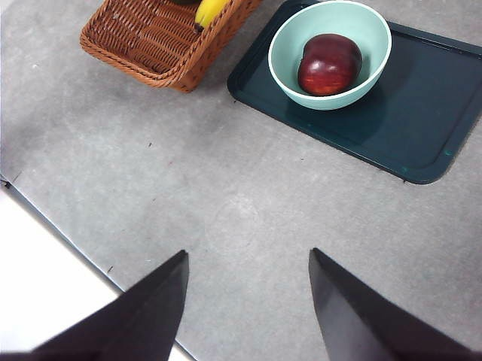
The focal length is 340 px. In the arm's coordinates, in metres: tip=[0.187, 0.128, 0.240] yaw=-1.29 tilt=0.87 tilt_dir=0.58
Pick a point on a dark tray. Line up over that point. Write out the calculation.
Dark tray: pixel (422, 113)
Going straight down, the gripper lands at: (322, 310)
Offset right in the image ≈ 0.116 m
Offset up in the image ≈ 0.186 m
Image right, in the arm's axes = (cos(yaw), sin(yaw)) = (cos(-1.29), sin(-1.29)) = (0.277, -0.961)
Image up, in the arm's axes = (-sin(yaw), cos(yaw)) = (0.961, 0.277)
Move = offset right · image right + offset up · image up = 0.116 · (0.277, -0.961) + 0.186 · (0.961, 0.277) = (0.211, -0.060) m
Goal = tip + move = (0.187, 0.128) + (0.211, -0.060) = (0.398, 0.068) m
Distance to move = √(0.211² + (-0.060)²) = 0.219 m
Already lined up (within 0.02 m)? 0.219 ≥ 0.02, so no
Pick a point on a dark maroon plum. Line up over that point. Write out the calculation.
Dark maroon plum: pixel (328, 63)
Going straight down, the gripper lands at: (322, 310)
Offset right in the image ≈ 0.032 m
Offset up in the image ≈ 0.224 m
Image right, in the arm's axes = (cos(yaw), sin(yaw)) = (cos(-1.29), sin(-1.29)) = (0.277, -0.961)
Image up, in the arm's axes = (-sin(yaw), cos(yaw)) = (0.961, 0.277)
Move = offset right · image right + offset up · image up = 0.032 · (0.277, -0.961) + 0.224 · (0.961, 0.277) = (0.224, 0.031) m
Goal = tip + move = (0.187, 0.128) + (0.224, 0.031) = (0.411, 0.159) m
Distance to move = √(0.224² + 0.031²) = 0.226 m
Already lined up (within 0.02 m)? 0.226 ≥ 0.02, so no
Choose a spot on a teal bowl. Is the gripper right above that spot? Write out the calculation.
Teal bowl: pixel (361, 29)
Going straight down, the gripper lands at: (322, 310)
Offset right in the image ≈ 0.068 m
Offset up in the image ≈ 0.270 m
Image right, in the arm's axes = (cos(yaw), sin(yaw)) = (cos(-1.29), sin(-1.29)) = (0.277, -0.961)
Image up, in the arm's axes = (-sin(yaw), cos(yaw)) = (0.961, 0.277)
Move = offset right · image right + offset up · image up = 0.068 · (0.277, -0.961) + 0.270 · (0.961, 0.277) = (0.278, 0.009) m
Goal = tip + move = (0.187, 0.128) + (0.278, 0.009) = (0.465, 0.137) m
Distance to move = √(0.278² + 0.009²) = 0.278 m
Lined up (within 0.02 m)? 0.278 ≥ 0.02, so no
